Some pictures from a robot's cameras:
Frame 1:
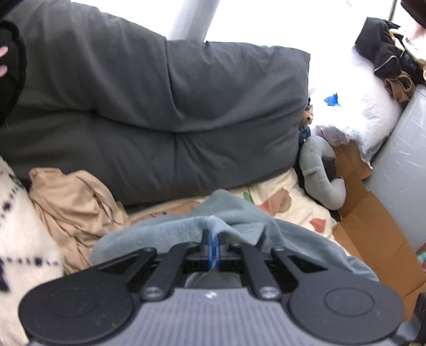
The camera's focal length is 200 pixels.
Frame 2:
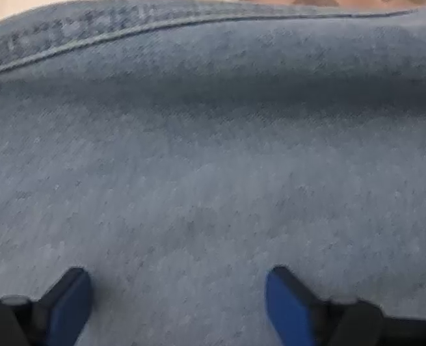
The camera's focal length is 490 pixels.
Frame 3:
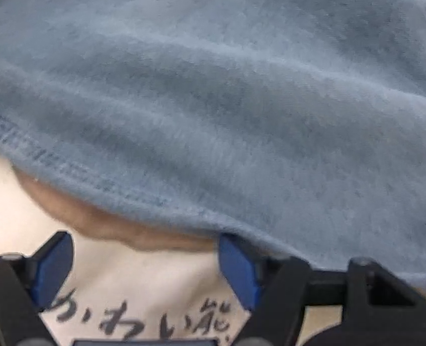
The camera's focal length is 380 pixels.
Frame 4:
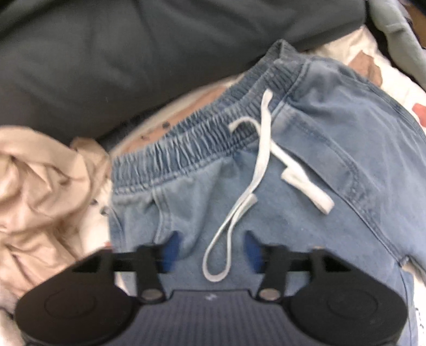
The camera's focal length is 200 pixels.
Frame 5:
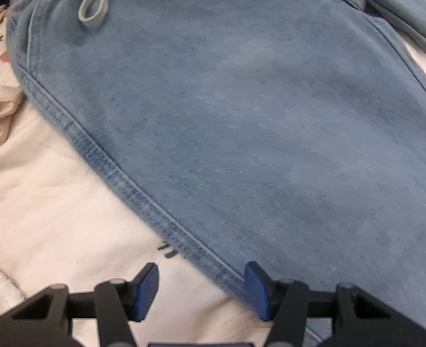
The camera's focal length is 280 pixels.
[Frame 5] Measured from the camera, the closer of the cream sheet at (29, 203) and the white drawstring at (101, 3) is the cream sheet.
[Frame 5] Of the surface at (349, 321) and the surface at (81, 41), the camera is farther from the surface at (81, 41).
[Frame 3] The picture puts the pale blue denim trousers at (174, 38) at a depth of 180mm.
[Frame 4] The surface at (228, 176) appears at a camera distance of 195mm.
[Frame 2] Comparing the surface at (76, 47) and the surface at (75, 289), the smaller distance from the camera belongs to the surface at (75, 289).
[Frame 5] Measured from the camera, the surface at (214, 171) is 191mm away.
